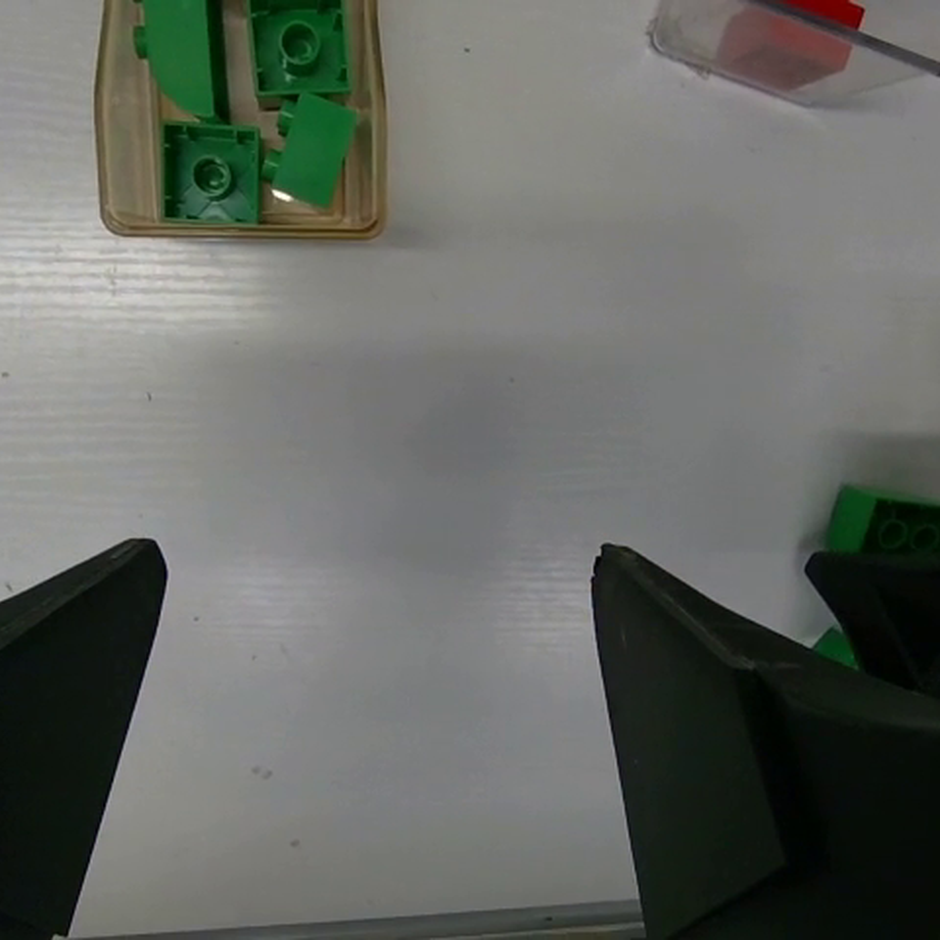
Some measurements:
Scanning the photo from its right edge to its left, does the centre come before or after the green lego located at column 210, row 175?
Before.
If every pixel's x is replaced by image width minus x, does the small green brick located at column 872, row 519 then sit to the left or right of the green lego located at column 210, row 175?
Left.
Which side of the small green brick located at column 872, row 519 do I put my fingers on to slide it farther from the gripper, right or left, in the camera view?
Left.
